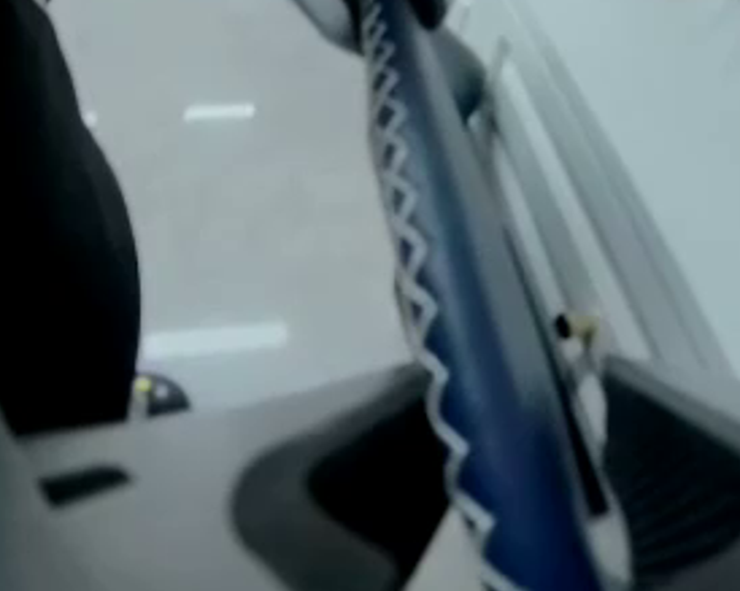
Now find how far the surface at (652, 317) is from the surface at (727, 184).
about 10.8cm
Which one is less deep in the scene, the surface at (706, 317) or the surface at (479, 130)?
the surface at (706, 317)
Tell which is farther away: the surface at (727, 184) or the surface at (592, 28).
the surface at (592, 28)
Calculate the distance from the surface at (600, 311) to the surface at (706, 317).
about 8.4cm
